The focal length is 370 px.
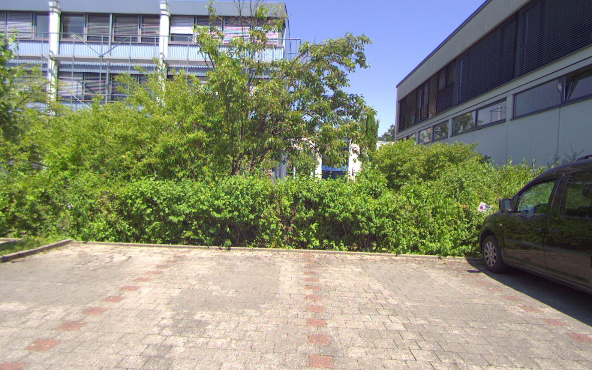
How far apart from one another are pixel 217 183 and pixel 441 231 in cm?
470

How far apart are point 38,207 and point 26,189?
0.44m

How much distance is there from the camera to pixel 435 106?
75.8 ft

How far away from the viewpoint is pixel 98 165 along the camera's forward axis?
9411 millimetres

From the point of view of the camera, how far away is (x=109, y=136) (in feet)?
28.5

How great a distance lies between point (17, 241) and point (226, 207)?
377cm

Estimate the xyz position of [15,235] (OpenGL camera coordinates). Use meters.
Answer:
(-5.61, -0.97, -7.08)

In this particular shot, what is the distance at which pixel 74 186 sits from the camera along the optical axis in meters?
7.90

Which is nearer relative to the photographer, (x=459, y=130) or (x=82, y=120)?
(x=82, y=120)

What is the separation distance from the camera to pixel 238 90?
317 inches

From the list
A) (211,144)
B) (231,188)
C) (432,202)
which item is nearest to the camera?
(231,188)

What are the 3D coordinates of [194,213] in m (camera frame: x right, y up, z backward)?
(-2.16, -0.58, -7.72)

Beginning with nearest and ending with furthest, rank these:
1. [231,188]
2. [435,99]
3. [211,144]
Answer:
[231,188], [211,144], [435,99]

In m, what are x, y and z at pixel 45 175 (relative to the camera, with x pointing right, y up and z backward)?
(-5.73, 0.21, -8.13)

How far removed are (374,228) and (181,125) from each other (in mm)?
4895

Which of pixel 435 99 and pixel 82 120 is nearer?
pixel 82 120

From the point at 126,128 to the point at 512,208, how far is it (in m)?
7.73

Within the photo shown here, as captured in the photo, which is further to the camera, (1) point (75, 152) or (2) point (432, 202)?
(1) point (75, 152)

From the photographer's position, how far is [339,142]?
10396mm

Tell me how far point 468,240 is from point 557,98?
23.9ft

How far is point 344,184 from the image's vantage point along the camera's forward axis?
8088 millimetres

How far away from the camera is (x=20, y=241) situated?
6465 millimetres

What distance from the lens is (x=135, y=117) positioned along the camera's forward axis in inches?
323
